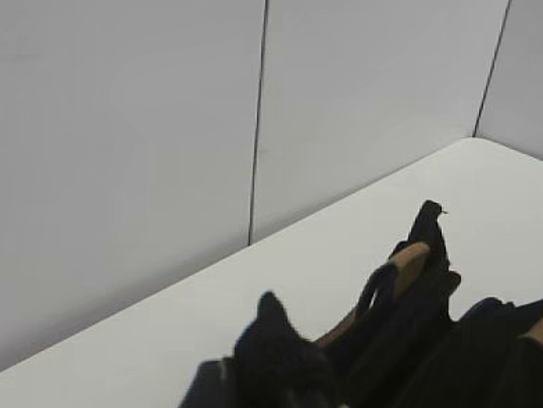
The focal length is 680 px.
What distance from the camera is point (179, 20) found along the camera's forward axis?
1.648 feet

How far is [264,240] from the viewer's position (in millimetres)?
660

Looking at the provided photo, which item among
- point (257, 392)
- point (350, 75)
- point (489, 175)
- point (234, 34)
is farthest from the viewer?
point (489, 175)

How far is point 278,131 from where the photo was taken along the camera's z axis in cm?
64.6

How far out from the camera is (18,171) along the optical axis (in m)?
0.453

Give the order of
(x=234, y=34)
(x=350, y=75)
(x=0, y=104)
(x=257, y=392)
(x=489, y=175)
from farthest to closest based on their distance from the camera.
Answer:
(x=489, y=175)
(x=350, y=75)
(x=234, y=34)
(x=0, y=104)
(x=257, y=392)

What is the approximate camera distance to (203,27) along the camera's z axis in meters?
0.522

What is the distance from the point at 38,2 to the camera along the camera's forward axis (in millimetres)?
415

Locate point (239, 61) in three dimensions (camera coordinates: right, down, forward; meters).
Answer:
(-0.027, -0.117, 0.567)

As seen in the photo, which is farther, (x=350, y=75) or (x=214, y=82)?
(x=350, y=75)

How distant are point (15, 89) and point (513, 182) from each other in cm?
57.8

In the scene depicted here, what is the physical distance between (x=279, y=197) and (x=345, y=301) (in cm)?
14.7

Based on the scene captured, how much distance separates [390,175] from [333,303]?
274 mm

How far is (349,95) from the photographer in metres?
0.705

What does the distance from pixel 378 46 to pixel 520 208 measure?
0.233 m

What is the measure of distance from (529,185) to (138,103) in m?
0.492

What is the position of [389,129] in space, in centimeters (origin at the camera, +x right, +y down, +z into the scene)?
(13.4, -8.4, 79.0)

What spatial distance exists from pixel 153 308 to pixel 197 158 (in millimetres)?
131

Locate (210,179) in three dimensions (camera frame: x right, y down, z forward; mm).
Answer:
(-54, -21, 598)

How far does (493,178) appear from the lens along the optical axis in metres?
0.810

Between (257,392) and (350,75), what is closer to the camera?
(257,392)

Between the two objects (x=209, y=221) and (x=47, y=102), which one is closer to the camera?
(x=47, y=102)

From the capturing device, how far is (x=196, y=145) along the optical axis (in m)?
0.568
